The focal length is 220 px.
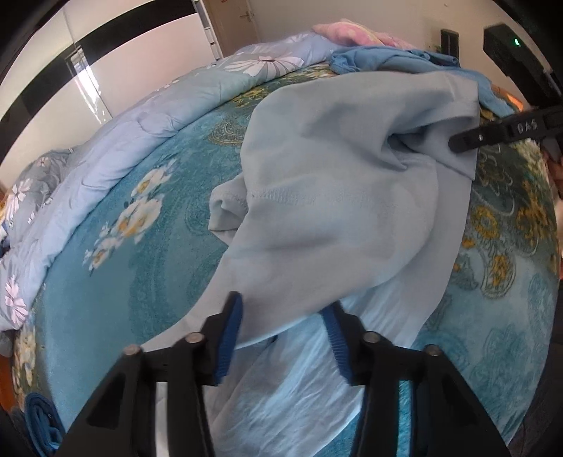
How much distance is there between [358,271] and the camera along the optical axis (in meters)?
0.11

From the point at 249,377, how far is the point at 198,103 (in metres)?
0.49

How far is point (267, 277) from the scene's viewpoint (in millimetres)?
121

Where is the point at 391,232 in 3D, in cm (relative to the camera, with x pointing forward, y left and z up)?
(12.1, -6.8, 0.6)

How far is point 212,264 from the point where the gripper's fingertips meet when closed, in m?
0.08

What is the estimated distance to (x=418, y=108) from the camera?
12.4 cm

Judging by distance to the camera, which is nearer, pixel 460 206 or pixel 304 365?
pixel 304 365

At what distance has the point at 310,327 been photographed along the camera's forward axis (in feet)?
0.40

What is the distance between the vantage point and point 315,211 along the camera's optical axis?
122 mm

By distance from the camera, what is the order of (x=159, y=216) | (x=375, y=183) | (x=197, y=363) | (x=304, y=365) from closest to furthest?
(x=197, y=363) < (x=304, y=365) < (x=375, y=183) < (x=159, y=216)

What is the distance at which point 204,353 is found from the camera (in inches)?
2.75

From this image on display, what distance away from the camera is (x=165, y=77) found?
1.12m

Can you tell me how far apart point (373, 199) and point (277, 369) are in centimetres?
12.1

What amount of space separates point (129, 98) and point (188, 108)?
136.1 centimetres

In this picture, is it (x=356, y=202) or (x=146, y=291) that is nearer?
(x=356, y=202)

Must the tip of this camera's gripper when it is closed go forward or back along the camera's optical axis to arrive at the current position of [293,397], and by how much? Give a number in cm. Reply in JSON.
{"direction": "back", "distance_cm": 2.8}

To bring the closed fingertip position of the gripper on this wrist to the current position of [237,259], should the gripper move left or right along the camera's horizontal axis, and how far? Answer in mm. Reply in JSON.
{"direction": "left", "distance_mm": 26}

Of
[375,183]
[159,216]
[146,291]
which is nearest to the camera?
[375,183]

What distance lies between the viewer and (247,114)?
0.34 m

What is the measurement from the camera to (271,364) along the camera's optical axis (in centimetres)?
11.5

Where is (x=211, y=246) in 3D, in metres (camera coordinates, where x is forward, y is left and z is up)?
(0.189, 0.063, -0.004)

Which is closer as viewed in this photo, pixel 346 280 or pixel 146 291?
pixel 346 280

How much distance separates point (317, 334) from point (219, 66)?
77.9 centimetres

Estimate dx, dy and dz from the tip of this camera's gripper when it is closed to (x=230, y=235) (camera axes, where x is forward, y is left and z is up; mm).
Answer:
(54, 43, 41)

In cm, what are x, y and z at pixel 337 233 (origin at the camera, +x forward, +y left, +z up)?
(12.1, -3.3, 0.5)

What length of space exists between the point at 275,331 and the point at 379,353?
0.198 feet
